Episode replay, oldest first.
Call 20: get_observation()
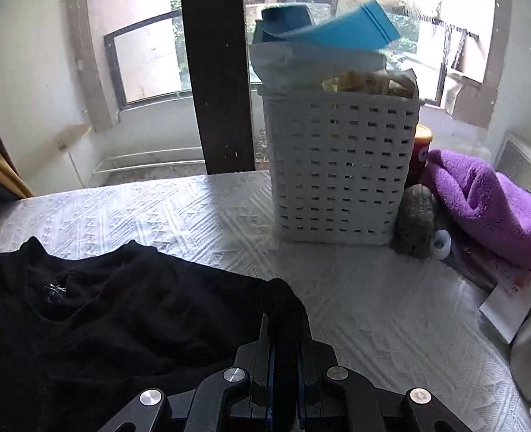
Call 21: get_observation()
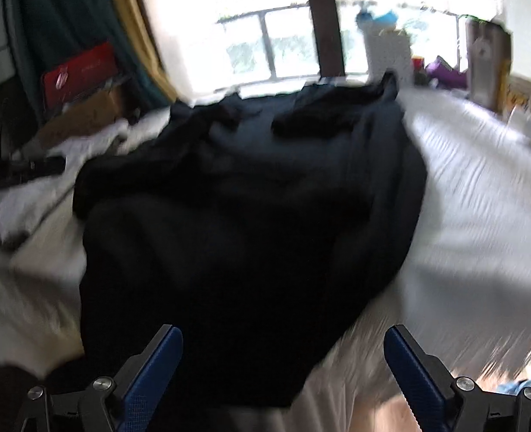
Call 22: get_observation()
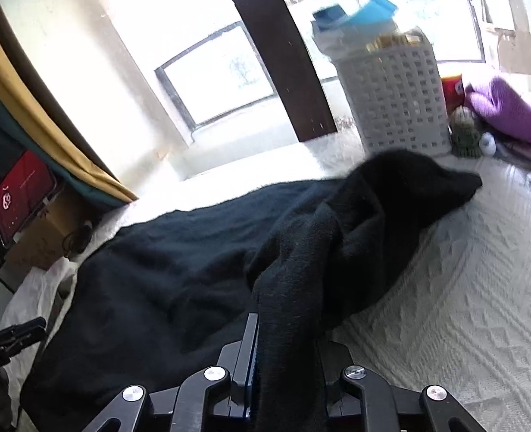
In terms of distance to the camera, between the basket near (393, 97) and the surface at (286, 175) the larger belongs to the surface at (286, 175).
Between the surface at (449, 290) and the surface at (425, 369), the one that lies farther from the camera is the surface at (449, 290).
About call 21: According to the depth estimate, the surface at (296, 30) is 165 centimetres from the camera.
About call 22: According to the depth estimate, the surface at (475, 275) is 12 centimetres from the camera.
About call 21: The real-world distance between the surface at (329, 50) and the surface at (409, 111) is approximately 39 centimetres.
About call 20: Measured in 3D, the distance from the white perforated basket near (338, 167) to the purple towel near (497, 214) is 11 centimetres.
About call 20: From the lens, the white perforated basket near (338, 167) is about 16 centimetres away.
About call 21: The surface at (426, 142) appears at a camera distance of 23 centimetres.
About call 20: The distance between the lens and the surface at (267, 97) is 15 centimetres.
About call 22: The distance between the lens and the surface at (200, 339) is 16 centimetres.
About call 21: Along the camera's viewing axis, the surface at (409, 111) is 31 centimetres out.
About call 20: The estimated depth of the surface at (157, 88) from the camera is 157 centimetres.
